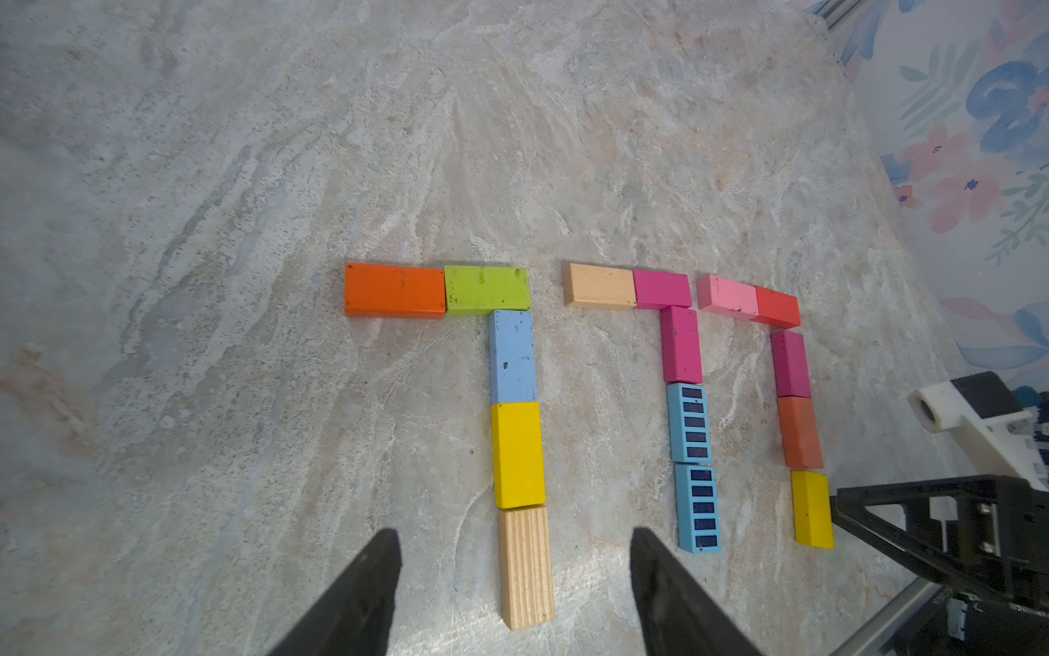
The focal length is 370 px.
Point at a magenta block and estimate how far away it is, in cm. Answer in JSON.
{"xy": [788, 343], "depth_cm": 36.0}
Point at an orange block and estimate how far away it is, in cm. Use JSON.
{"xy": [391, 292], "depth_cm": 23.2}
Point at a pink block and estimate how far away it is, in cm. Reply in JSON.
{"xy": [683, 365], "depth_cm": 30.3}
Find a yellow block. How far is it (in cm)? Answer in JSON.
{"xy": [814, 534], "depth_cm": 31.6}
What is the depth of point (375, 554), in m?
0.082
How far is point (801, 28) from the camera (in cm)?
56.1
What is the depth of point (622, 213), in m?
0.338
